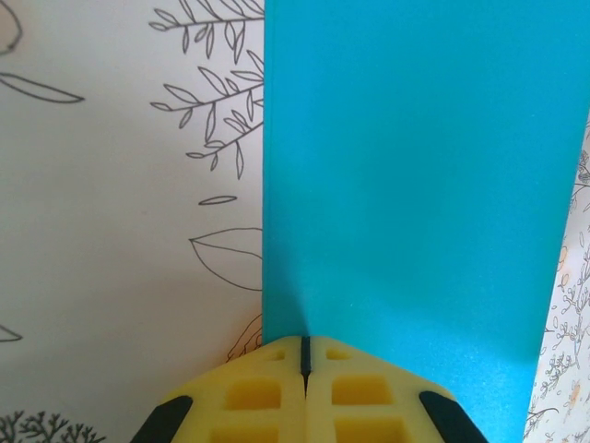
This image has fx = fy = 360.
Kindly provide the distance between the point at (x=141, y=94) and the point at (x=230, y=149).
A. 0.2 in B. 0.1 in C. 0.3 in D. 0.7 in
D

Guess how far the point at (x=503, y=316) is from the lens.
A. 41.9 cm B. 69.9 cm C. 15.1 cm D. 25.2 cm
C

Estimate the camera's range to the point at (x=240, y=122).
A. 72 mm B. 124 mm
A

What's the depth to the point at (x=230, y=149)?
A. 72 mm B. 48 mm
A

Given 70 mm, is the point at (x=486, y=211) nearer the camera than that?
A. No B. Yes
A

